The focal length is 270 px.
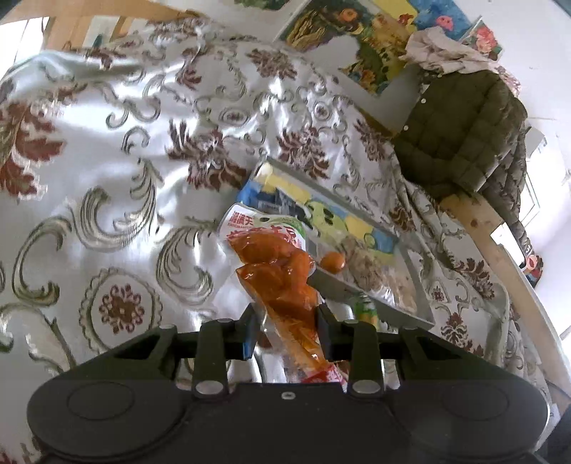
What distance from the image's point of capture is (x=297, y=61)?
68.5 cm

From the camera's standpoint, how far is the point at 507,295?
1.484ft

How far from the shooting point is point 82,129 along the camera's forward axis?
6.72 inches

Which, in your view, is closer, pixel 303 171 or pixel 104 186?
pixel 104 186

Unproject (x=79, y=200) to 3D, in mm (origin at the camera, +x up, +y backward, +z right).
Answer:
(37, -160, -165)

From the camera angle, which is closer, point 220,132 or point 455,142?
point 220,132

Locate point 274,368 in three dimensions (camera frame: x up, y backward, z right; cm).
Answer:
(-10.5, -21.5, -1.3)

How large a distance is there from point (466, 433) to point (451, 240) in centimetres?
75.3

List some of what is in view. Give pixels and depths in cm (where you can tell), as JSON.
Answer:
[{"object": "dark green padded jacket", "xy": [460, 132], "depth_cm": 74.9}, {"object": "small orange snack", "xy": [333, 262], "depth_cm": 34.8}, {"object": "silver floral cloth", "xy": [125, 161], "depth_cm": 21.1}, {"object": "wooden chair", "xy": [478, 228], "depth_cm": 68.5}, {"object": "grey tray", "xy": [414, 307]}, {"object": "orange snack packet", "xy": [282, 278], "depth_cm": 15.4}]

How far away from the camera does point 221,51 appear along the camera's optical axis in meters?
0.557

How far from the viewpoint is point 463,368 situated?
0.197 feet

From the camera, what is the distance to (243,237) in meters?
0.171

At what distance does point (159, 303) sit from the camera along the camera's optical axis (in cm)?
18.7

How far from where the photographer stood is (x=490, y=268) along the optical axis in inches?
21.37

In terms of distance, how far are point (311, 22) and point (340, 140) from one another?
653 millimetres

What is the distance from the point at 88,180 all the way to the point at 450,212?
0.926 m

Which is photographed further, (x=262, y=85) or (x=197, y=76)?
(x=262, y=85)

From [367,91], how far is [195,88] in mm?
885
